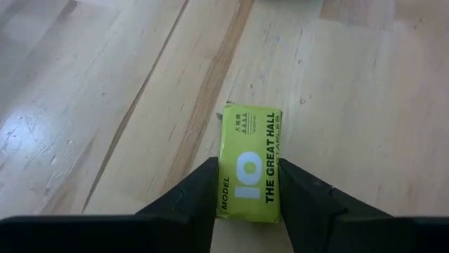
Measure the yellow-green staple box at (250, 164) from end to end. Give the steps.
Physical size ~ 5.0 cm
Opposite edges: (248, 220), (253, 107)
Size in pixels = sqrt((253 - 248)**2 + (220 - 107)**2) = 113 px
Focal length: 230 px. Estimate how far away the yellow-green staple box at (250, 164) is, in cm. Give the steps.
Distance = focal length * physical size / size in pixels = 230 * 5.0 / 113 = 10.2 cm
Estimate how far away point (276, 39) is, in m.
0.142
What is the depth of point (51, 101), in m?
0.137
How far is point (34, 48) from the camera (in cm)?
15.3
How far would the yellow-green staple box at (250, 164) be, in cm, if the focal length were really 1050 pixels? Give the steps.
Distance = focal length * physical size / size in pixels = 1050 * 5.0 / 113 = 46.5 cm
